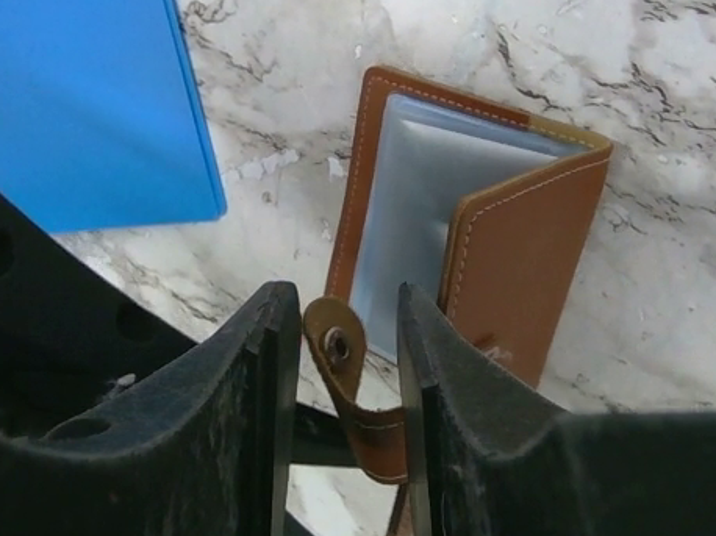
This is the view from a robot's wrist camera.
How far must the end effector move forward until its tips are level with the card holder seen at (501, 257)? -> Depth-wise, along the approach, the card holder seen at (501, 257) lies in front of the fingers by 1.3 cm.
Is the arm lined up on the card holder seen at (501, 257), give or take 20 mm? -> No.
